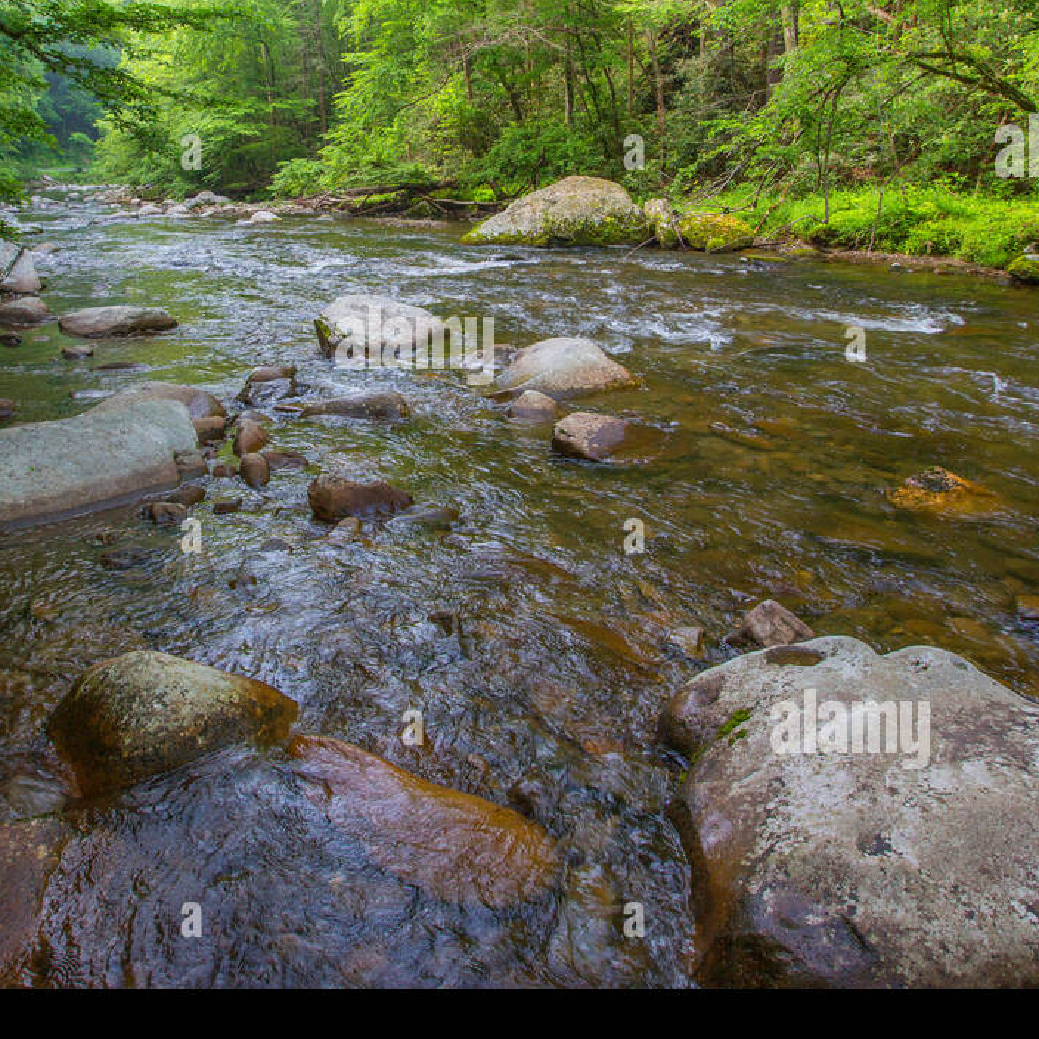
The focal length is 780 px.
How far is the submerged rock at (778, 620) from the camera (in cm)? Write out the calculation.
Edge pixels: (741, 632), (814, 632)
True span ≈ 34.6 cm
Span in pixels = 814 − 741 = 73 px
Distance = focal length × true span / span in pixels = 780 × 34.6 / 73 = 369.7 cm
